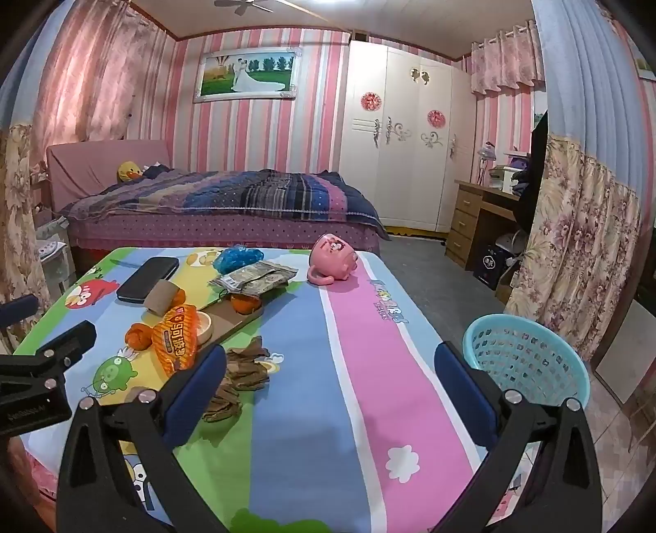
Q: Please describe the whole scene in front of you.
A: You are in a bedroom with pink and white striped wallpaper, a bed with a dark patterned cover, a tall white wardrobe and floral curtains. In front of you is a colourful cartoon-print surface holding a pink piggy bank, an orange snack bag, brown gloves, a black case and other small items. A light blue plastic basket stands to the right, and black gripper parts show along the lower edges of the view.
Q: For this photo, is the spot at (265,201) or the spot near (360,370) closer to the camera? Reply in plain English.
A: The spot near (360,370) is nearer.
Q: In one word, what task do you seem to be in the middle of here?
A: Tidying
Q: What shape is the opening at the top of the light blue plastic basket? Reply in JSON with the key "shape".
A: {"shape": "round"}
Q: Is the spot at (163,213) less than 2000 mm out from the lens?
A: yep
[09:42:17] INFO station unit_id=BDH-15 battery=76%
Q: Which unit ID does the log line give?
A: The unit ID in the log line is BDH-15.
